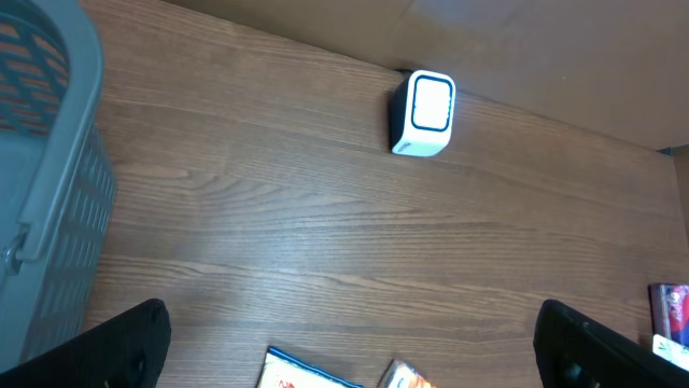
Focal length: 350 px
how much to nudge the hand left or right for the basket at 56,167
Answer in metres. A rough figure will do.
0.17 to the left

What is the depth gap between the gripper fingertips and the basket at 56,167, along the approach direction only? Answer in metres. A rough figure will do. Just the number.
0.12

